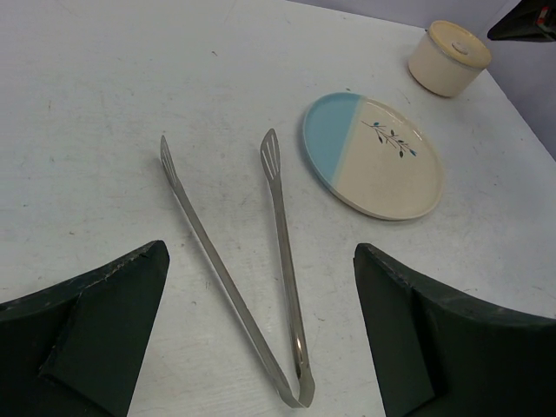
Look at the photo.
I'd like the distance from the camera to the point at (x=358, y=394). (Unit: cm) Just the number.
30.0
Next: the point at (x=222, y=69) or the point at (x=285, y=355), which is closer to the camera?
point at (x=285, y=355)
At what distance from the camera does the point at (x=375, y=218) appear? (Unit: cm) Just the number.
40.9
What is the depth value of the point at (x=287, y=400)? (Unit: cm) Just the number.
27.7
